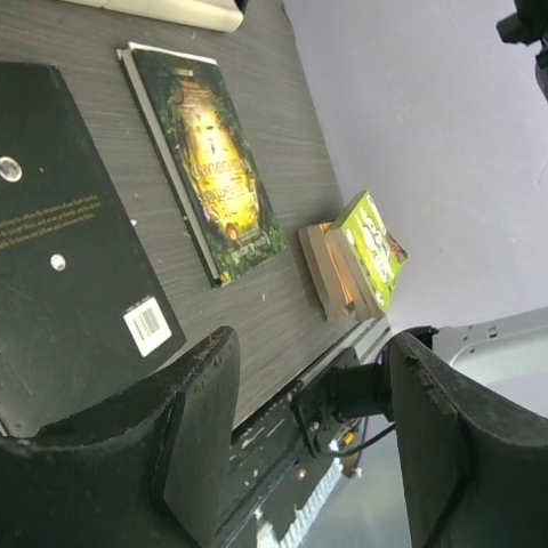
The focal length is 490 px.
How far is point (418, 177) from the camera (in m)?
0.816
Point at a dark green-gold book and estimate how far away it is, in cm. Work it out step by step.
Location: (177, 85)
Endpoints: (164, 51), (252, 267)
Span in pixels = √((252 − 164)² + (267 − 51)²) = 233 px
Real span ≈ 21.8 cm
Depth = focal length × real span / span in pixels = 490 × 21.8 / 233 = 45.8 cm
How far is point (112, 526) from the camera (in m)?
0.061
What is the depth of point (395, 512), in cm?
71.0
